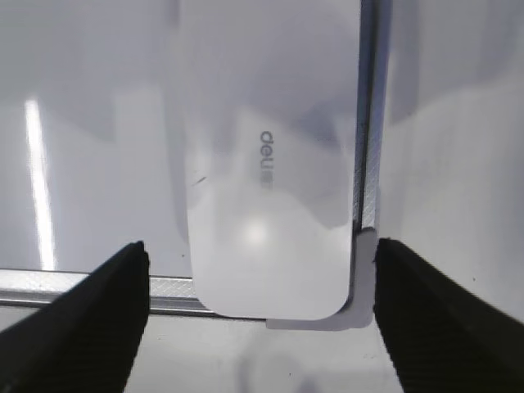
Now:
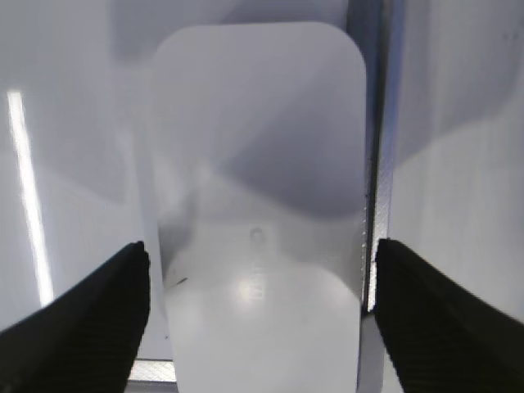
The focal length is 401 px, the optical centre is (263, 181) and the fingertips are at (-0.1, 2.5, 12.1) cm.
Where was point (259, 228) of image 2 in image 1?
[268, 131]
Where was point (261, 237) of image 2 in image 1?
[269, 137]
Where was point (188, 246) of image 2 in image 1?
[205, 144]
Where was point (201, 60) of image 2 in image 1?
out of view
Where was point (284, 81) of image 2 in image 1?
out of view
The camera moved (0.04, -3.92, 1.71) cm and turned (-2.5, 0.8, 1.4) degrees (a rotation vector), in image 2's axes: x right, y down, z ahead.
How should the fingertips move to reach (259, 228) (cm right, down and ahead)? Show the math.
Same point in image 1: (268, 131)
Lens distortion: small
With the camera's turn undone = (268, 131) rotated by (2.5, -0.8, -1.4) degrees = (261, 113)
Parallax in y = 113 − 228 = -115 px
Pixels from centre = 113 − 181 = -68 px
Depth = (focal length × move down − pixels from centre × move ahead) / parallax = (401 × (-3.92) − (-68) × 1.71) / (-115) = (-1571.92 − (-116.28)) / (-115) = -1455.64 / (-115) = 12.7 cm
Right of the camera = (x − centre x) × depth / focal length = (259 − 263) × 12.7 / 401 = -0.1 cm
Down from the camera = (y − centre y) × depth / focal length = (228 − 181) × 12.7 / 401 = 1.5 cm
From the fingertips = (right, down, depth) − fingertips = (-0.1, 1.5, 12.7) − (-0.1, 2.5, 12.1) = (0.0, -1.0, 0.6) cm
Between the fingers? maybe
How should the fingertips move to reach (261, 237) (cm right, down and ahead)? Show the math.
Same point in image 1: (269, 137)
Lens distortion: small
With the camera's turn undone = (269, 137) rotated by (2.5, -0.8, -1.4) degrees = (262, 119)
Parallax in y = 119 − 237 = -118 px
Pixels from centre = 119 − 181 = -62 px
Depth = (focal length × move down − pixels from centre × move ahead) / parallax = (401 × (-3.92) − (-62) × 1.71) / (-118) = (-1571.92 − (-106.02)) / (-118) = -1465.9 / (-118) = 12.4 cm
Right of the camera = (x − centre x) × depth / focal length = (261 − 263) × 12.4 / 401 = -0.1 cm
Down from the camera = (y − centre y) × depth / focal length = (237 − 181) × 12.4 / 401 = 1.7 cm
From the fingertips = (right, down, depth) − fingertips = (-0.1, 1.7, 12.4) − (-0.1, 2.5, 12.1) = (0.0, -0.8, 0.3) cm
Between the fingers? maybe
